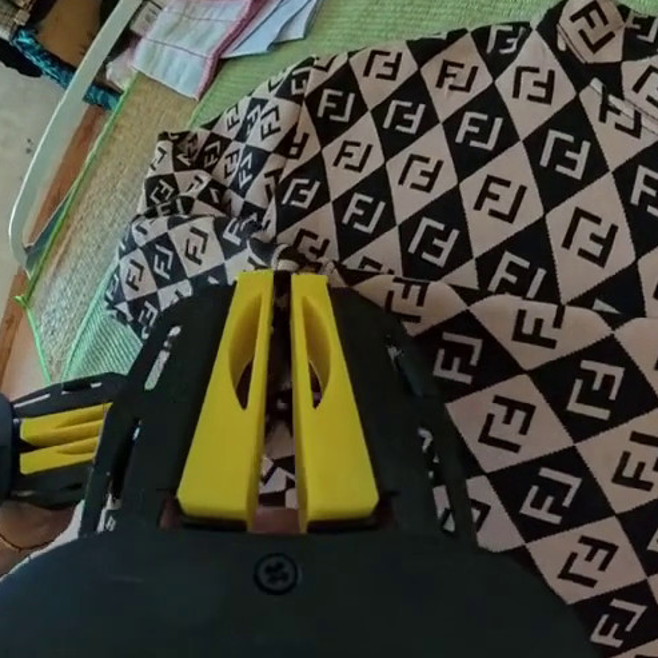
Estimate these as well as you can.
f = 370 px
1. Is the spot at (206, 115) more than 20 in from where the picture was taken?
No.
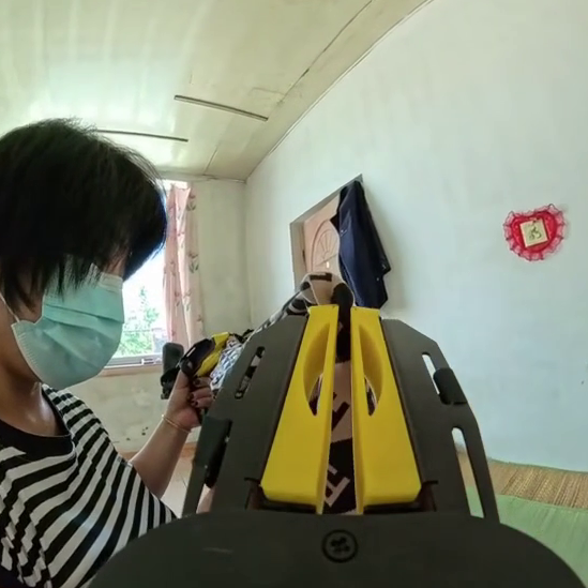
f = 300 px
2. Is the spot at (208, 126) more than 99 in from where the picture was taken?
Yes.
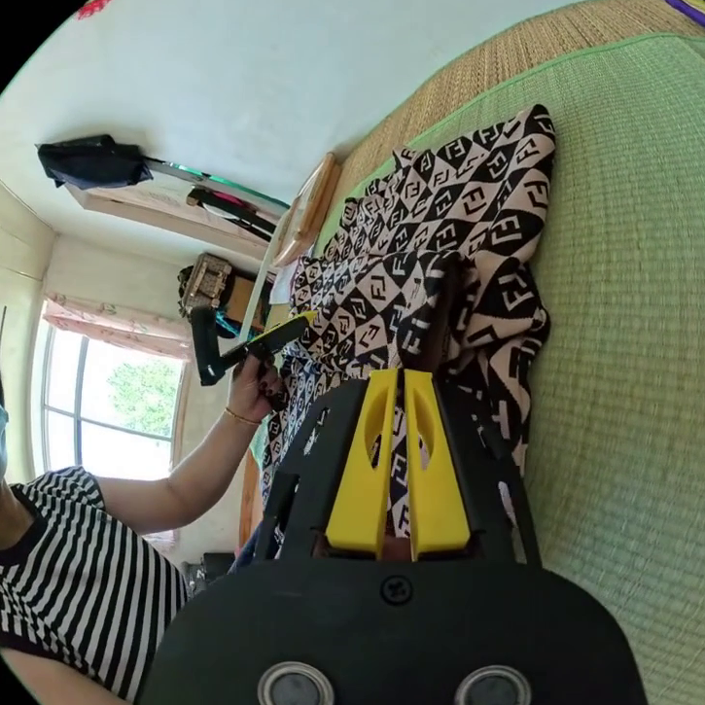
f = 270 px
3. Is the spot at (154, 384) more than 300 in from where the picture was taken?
No.
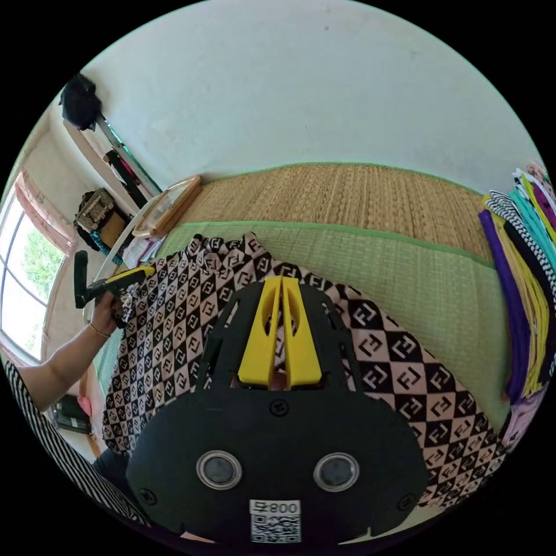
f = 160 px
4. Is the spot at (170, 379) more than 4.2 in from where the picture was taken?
Yes.
